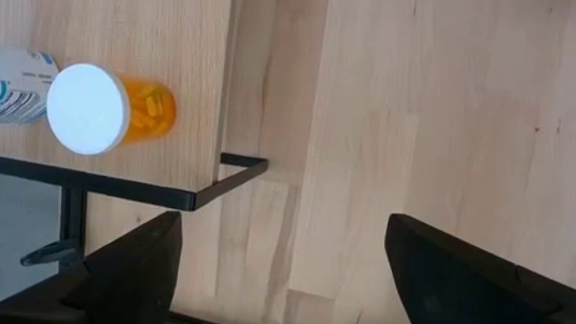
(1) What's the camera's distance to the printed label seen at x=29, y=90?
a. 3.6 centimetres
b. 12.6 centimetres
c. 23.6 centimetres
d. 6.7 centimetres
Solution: c
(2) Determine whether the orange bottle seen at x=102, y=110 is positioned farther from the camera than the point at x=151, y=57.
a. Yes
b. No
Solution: b
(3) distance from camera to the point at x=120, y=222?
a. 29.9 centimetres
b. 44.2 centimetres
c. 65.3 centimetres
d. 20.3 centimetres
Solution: b
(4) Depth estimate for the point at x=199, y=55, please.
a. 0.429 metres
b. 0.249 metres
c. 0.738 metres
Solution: b
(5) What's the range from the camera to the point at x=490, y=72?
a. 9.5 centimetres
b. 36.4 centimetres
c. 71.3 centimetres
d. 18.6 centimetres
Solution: b
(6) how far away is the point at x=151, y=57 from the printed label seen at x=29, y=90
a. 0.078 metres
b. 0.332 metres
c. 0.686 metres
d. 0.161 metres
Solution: a
